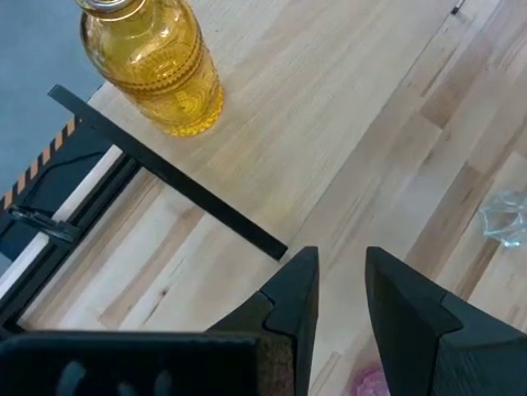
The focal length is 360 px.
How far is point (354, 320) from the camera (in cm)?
40.6
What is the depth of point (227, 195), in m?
0.276
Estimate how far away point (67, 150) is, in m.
1.244
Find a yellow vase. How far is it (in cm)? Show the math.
Position in the image: (157, 61)
Endpoints: (107, 79), (203, 41)
Apparent size = √((203 − 107)² + (79 − 41)²) = 103 px
Real size ≈ 5.9 cm
Distance = focal length × real size / apparent size = 360 × 5.9 / 103 = 20.6 cm
